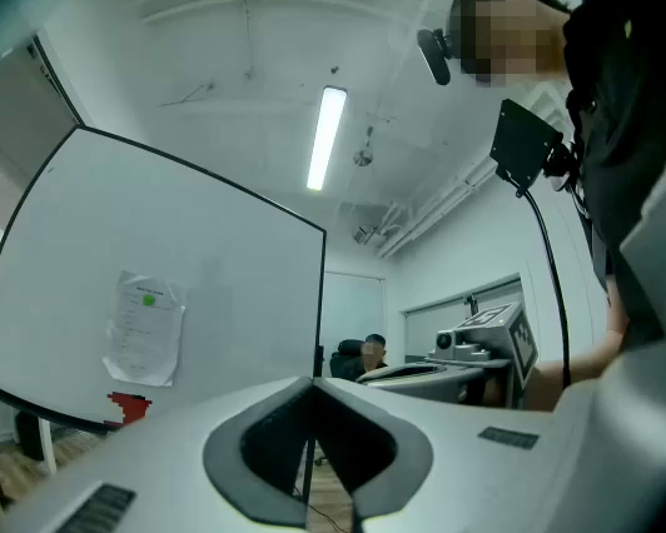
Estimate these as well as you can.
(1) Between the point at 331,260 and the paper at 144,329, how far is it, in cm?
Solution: 298.8 centimetres
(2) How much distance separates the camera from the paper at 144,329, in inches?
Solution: 13.3 inches
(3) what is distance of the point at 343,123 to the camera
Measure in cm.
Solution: 206.7 centimetres
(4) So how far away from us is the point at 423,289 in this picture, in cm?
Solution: 295.7 centimetres
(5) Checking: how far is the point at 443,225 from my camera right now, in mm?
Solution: 2814 millimetres
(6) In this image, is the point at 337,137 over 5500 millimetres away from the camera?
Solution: no
